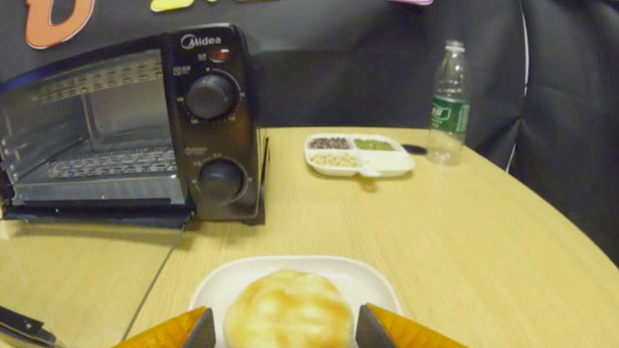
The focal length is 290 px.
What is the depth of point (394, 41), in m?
0.580
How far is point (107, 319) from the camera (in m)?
0.172
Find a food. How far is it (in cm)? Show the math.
Pixel: (329, 160)
Edges: (309, 158), (357, 161)
Size in the image = sqrt((357 - 309)^2 + (161 - 158)^2) = 48 px
Physical size: about 6.7 cm
Distance from the camera = focal length * physical size / size in the image = 290 * 6.7 / 48 = 40.5 cm
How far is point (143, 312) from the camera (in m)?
0.182
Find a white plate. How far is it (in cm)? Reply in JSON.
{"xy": [377, 161], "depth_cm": 38.1}
